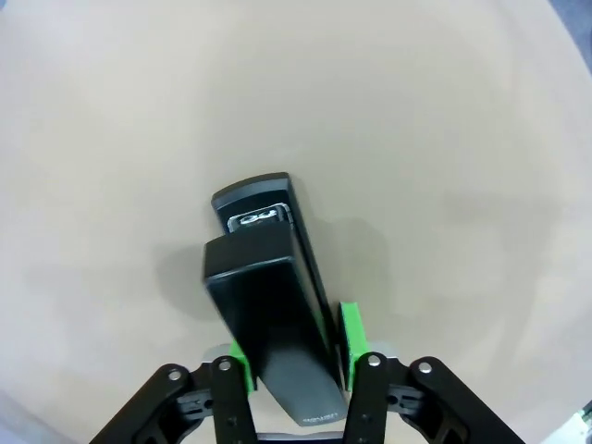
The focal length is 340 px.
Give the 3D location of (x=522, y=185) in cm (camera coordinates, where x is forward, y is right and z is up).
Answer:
(13.7, 10.9, 2.1)

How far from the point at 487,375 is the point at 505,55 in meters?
0.193

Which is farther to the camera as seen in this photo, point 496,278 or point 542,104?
point 496,278

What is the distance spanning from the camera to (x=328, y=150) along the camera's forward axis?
12.8 centimetres

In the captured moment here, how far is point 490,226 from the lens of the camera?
0.144 metres

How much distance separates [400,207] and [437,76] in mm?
58

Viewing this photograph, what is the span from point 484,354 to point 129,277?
20.7 centimetres

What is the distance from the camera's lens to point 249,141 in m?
0.125

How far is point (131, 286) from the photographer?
147 millimetres

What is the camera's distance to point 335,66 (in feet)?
0.378

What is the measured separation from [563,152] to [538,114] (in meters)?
0.028

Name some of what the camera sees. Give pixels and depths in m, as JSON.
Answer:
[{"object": "black stapler", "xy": [270, 296], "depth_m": 0.095}]

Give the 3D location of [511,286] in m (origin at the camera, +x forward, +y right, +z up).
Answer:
(0.159, 0.119, -0.032)

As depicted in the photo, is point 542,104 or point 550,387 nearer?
point 542,104

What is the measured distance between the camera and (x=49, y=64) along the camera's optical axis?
0.104 metres

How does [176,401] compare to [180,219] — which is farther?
[180,219]

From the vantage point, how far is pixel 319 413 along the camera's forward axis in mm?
134

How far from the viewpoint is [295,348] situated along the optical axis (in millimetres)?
107
